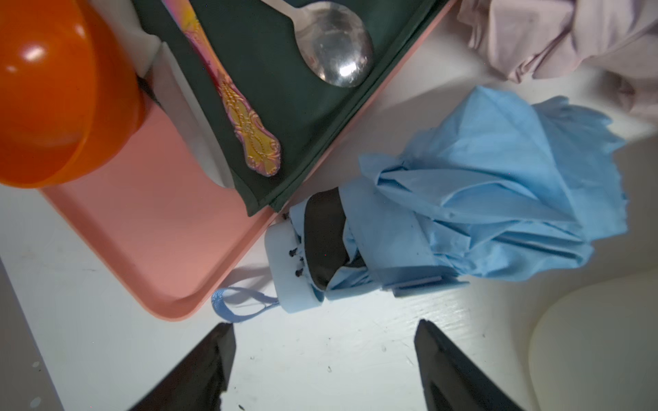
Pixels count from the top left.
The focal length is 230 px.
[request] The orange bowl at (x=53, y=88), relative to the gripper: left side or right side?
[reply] left
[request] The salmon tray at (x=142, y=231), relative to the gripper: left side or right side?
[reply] left
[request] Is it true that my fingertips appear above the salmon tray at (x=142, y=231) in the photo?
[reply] no
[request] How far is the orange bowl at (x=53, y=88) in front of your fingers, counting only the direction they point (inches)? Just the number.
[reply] 4.0
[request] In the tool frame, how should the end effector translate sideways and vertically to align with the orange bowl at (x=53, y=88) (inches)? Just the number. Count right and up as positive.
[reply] [-6.9, 3.2]
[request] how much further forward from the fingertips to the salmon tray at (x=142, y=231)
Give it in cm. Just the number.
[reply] 9.3
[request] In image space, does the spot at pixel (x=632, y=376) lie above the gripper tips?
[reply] no
